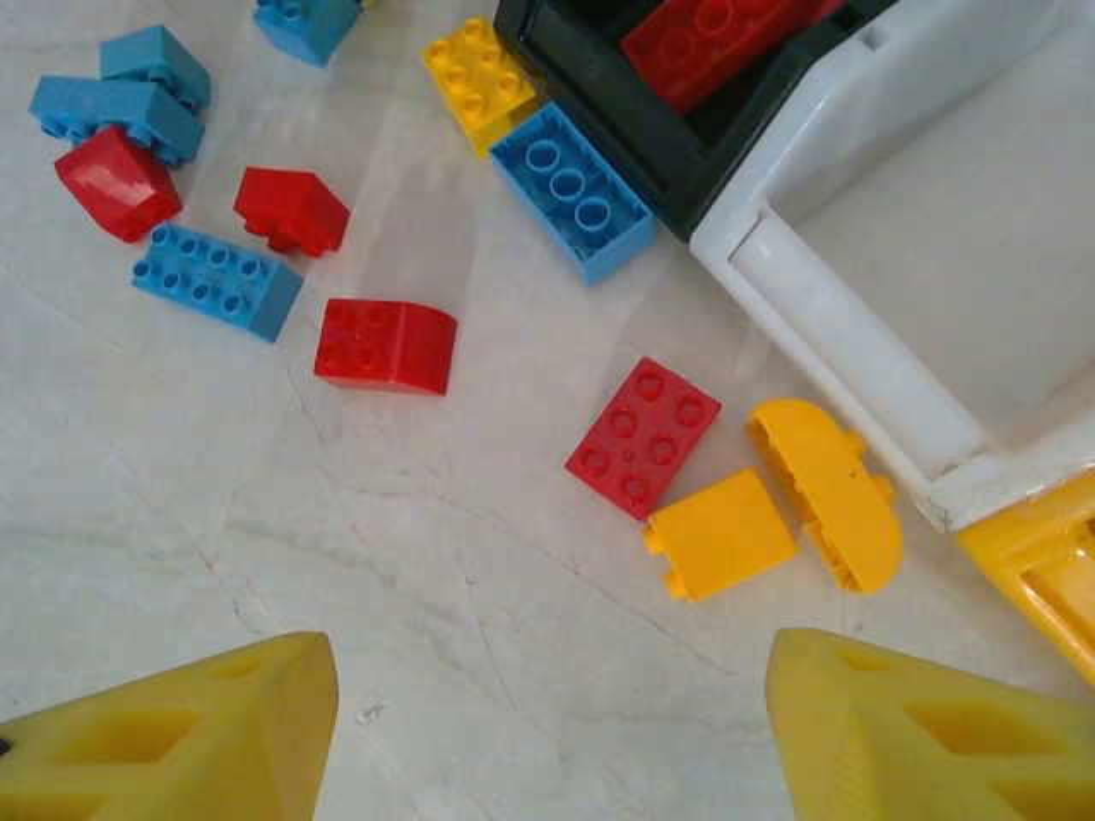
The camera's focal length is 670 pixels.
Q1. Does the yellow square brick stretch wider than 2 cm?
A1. Yes.

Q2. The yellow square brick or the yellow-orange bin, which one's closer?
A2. yellow-orange bin

